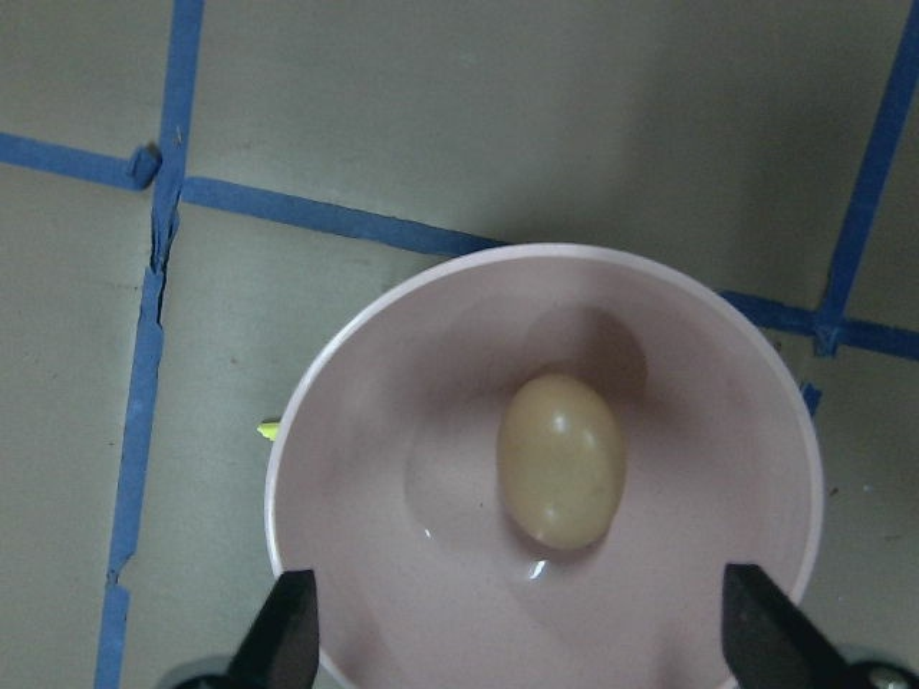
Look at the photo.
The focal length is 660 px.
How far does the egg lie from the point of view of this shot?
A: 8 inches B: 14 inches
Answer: A
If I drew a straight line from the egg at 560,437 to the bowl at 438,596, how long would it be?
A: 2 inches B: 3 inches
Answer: B
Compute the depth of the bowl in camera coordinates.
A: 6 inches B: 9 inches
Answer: B
